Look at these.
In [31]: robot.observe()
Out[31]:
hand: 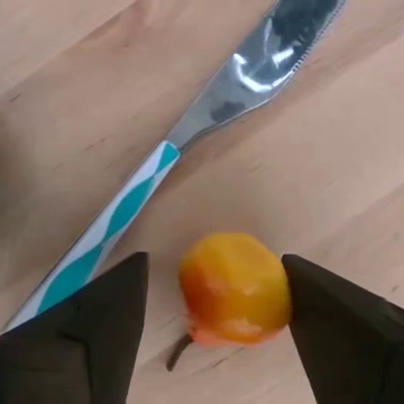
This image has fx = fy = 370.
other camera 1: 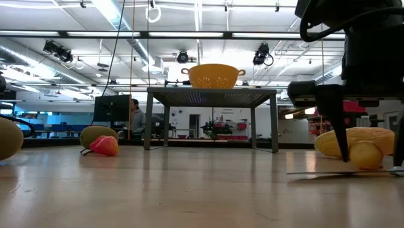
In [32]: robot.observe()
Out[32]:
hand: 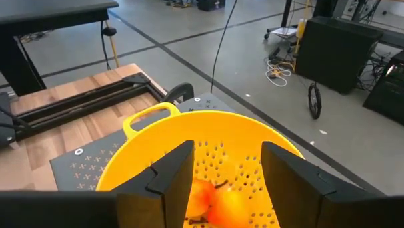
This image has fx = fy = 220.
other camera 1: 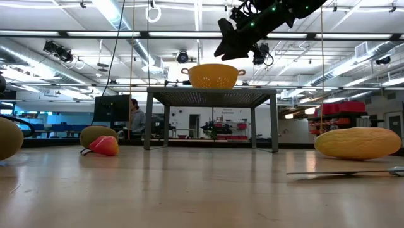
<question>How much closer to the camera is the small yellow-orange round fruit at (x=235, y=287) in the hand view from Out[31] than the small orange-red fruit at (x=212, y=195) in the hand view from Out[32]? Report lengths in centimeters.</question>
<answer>11.4 cm</answer>
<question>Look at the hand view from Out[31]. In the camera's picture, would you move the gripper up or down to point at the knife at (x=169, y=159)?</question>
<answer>up</answer>
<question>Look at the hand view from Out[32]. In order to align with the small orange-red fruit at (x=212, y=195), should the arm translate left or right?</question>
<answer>left</answer>
